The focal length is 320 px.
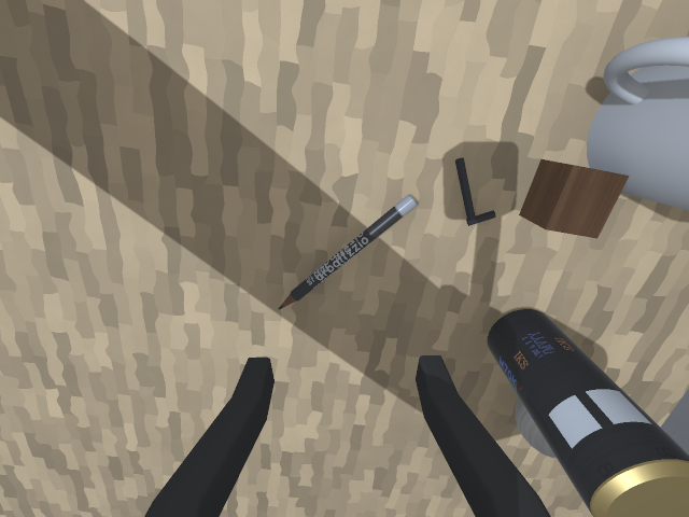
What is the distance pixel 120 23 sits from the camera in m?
0.189

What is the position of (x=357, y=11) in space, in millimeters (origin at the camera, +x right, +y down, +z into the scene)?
(8, -143, 186)

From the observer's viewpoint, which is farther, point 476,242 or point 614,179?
point 476,242

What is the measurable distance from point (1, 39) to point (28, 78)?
2.2 centimetres

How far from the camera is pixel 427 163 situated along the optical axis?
0.219 m

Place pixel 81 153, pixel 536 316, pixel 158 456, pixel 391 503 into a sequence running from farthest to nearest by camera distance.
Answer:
pixel 391 503 → pixel 158 456 → pixel 536 316 → pixel 81 153

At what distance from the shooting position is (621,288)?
25.5 cm

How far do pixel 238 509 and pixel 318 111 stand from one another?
431mm

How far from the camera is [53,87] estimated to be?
0.203m

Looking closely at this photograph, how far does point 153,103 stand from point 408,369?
0.920 feet

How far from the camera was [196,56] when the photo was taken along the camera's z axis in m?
0.195

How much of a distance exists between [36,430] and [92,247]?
9.03 inches

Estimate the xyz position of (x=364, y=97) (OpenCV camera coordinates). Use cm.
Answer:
(1.3, -10.2, 20.3)

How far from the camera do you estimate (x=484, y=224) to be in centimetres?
23.5

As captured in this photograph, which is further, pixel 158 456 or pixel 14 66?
pixel 158 456

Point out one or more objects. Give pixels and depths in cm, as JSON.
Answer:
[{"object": "hex key", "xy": [468, 196], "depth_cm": 22.2}, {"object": "can", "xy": [590, 422], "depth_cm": 16.7}, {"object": "pen", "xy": [351, 249], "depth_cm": 23.3}, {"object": "block", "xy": [572, 198], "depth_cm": 19.3}]

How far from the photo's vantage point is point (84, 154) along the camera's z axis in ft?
0.716

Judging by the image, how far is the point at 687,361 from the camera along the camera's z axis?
28.2cm
